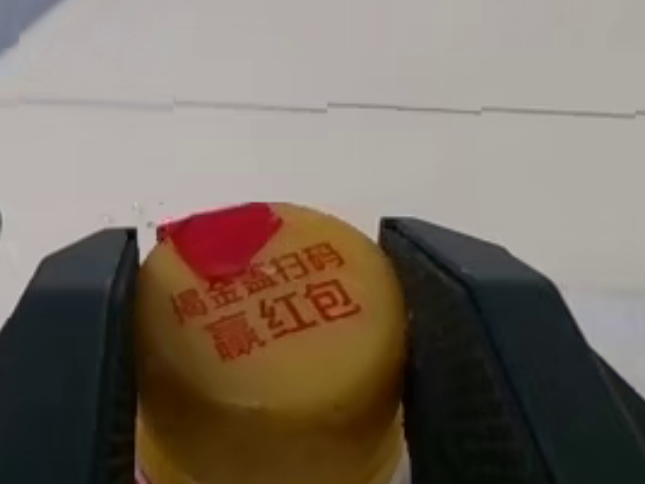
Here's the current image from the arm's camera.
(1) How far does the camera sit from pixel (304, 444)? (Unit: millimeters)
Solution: 87 millimeters or so.
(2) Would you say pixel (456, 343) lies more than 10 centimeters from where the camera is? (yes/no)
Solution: No.
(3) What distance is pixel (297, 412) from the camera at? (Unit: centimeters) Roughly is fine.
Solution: 9 centimeters.
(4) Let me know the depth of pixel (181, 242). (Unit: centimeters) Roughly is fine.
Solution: I'd estimate 9 centimeters.
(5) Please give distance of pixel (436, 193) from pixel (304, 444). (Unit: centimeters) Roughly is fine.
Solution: That's roughly 27 centimeters.
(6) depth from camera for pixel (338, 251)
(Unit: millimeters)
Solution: Roughly 95 millimeters.
